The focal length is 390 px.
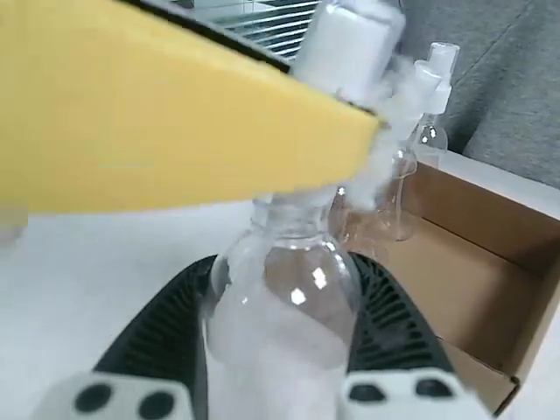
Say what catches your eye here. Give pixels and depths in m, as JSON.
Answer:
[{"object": "bottle", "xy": [282, 319], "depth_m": 0.102}]

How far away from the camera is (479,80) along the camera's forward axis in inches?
15.89

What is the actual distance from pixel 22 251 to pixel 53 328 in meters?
0.083

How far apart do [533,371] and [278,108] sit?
254mm

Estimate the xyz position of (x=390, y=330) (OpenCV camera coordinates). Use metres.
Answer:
(0.024, 0.028, 0.093)

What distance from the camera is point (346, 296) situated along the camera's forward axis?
4.21 inches

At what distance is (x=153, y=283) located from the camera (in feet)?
0.890

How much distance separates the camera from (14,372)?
0.691ft

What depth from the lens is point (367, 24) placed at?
80mm

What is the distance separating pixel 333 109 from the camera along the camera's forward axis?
76mm

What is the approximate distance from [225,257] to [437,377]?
2.41 inches

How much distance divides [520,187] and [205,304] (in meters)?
0.378

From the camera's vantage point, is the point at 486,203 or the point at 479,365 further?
the point at 486,203

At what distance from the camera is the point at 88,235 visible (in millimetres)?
307

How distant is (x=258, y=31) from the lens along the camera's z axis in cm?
98.3

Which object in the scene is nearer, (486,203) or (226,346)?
(226,346)

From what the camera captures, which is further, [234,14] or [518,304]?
[234,14]

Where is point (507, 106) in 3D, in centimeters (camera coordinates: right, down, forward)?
(21.4, -10.1, 38.7)
